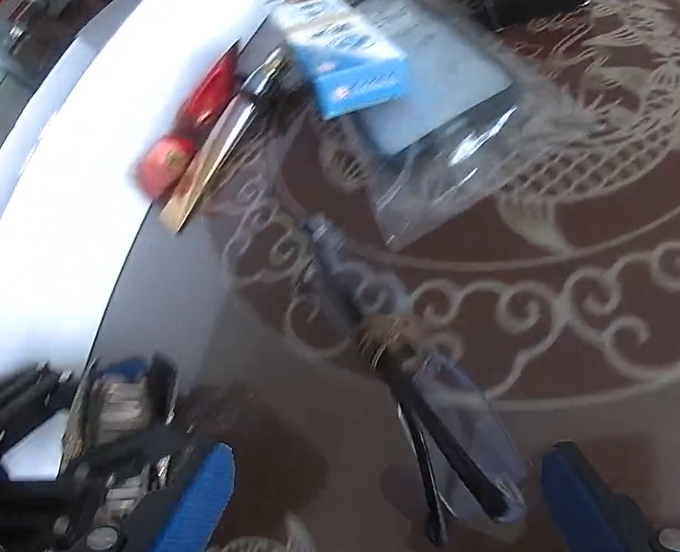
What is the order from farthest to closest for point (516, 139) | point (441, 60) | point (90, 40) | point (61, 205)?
1. point (90, 40)
2. point (61, 205)
3. point (441, 60)
4. point (516, 139)

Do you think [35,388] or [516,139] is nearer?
[516,139]

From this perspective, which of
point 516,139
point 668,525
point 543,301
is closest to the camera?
point 668,525

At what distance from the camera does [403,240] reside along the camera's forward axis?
0.182 meters

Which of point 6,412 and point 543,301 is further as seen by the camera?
point 6,412

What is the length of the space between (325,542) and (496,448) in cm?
7.3

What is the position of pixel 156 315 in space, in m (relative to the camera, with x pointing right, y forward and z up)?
(-0.110, 0.252, -0.021)

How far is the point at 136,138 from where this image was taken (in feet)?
0.939

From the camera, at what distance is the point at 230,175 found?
10.59 inches

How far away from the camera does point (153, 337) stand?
0.246 m

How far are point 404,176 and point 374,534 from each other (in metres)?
0.146

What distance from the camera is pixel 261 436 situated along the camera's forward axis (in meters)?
0.179

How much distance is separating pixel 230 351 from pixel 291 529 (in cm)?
8.8

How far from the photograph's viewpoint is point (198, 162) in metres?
0.276

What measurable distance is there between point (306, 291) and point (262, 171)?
92 millimetres

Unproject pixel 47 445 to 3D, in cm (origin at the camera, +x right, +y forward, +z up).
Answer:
(-21.4, 25.5, -11.2)

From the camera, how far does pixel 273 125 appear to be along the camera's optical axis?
10.57 inches

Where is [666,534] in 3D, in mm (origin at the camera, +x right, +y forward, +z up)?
(62, 59, -49)

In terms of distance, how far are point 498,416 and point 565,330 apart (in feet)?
0.119

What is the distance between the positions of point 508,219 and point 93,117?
262mm

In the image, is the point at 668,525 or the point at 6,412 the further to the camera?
the point at 6,412

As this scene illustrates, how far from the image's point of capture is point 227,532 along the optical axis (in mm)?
168

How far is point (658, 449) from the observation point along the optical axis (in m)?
0.102
